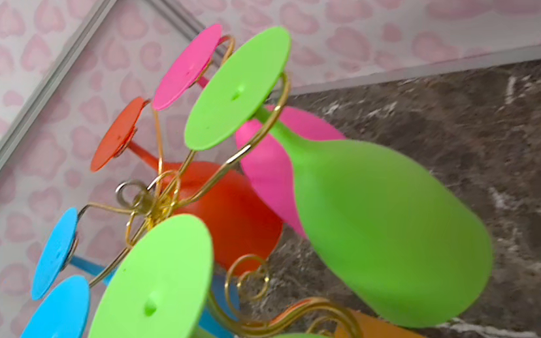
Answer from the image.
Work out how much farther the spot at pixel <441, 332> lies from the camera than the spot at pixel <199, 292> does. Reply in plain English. Roughly 12.8 inches farther from the camera.
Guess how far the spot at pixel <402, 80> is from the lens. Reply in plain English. The camera is 28.2 inches from the spot at pixel <402, 80>.
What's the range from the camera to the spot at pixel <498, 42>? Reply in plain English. Its depth is about 25.2 inches.
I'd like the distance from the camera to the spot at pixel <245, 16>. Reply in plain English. I'd estimate 32.2 inches.
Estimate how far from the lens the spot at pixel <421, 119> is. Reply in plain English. That's 25.4 inches.
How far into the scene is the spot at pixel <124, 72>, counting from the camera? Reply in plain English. Estimated at 33.2 inches.
